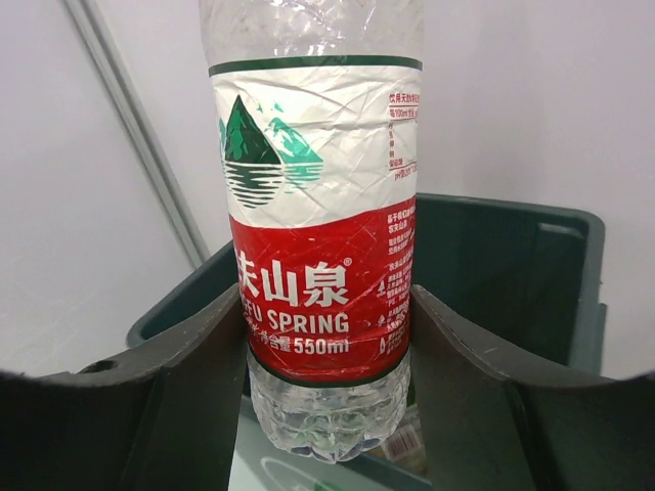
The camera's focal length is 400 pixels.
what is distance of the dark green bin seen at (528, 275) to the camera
37.5 centimeters

